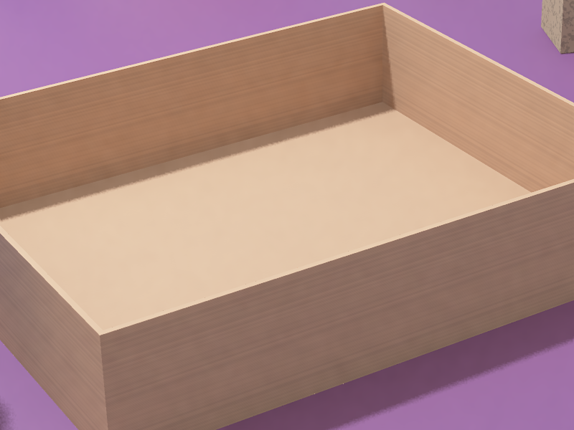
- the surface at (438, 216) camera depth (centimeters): 88.7
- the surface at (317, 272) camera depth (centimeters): 72.3
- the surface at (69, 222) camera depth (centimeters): 89.1
